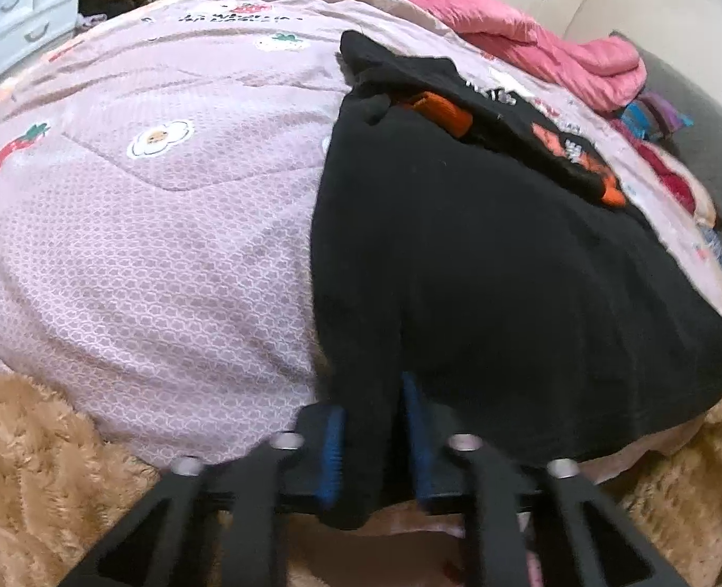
1. The small black garment at [480, 260] and the pink quilt at [162, 240]: distance? [centimetres]
13.1 cm
2. Is the pink quilt at [162, 240] further back in the scene than the small black garment at [480, 260]?
no
3. distance camera the spot at [116, 435]
[centimetres]
7.4 cm
4. Is the spot at [308, 407] nearer than 20 cm to the camera or not?
yes
5. Report the depth value at the spot at [245, 122]. [centimetres]
15.7 cm
